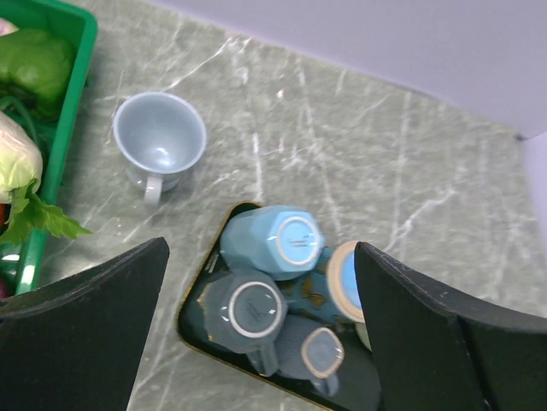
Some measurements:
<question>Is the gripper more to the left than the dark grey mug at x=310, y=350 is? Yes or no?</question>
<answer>Yes</answer>
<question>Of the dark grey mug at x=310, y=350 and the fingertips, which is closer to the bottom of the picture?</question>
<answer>The dark grey mug at x=310, y=350</answer>
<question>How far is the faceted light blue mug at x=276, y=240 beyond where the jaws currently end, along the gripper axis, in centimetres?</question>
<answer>9.4 centimetres</answer>
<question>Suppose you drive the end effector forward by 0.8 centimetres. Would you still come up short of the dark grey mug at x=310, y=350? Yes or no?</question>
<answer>Yes</answer>
